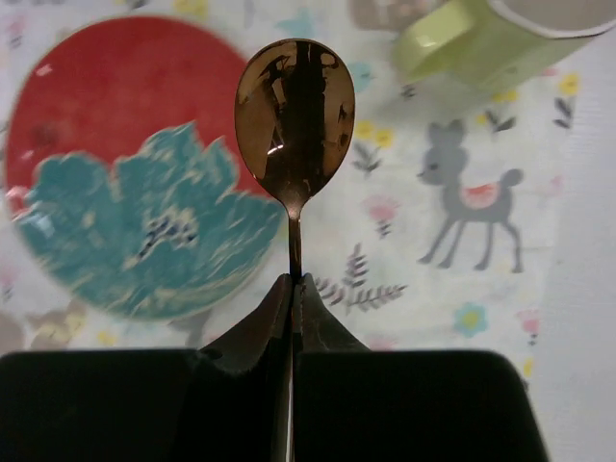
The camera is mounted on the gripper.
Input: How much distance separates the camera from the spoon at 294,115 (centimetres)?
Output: 12.0
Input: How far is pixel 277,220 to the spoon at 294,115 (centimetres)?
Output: 14.0
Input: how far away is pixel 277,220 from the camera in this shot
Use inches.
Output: 10.1
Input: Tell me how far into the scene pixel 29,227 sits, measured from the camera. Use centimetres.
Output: 28.0
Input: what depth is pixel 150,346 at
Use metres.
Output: 0.298
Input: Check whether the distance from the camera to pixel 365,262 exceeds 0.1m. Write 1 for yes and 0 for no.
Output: 1
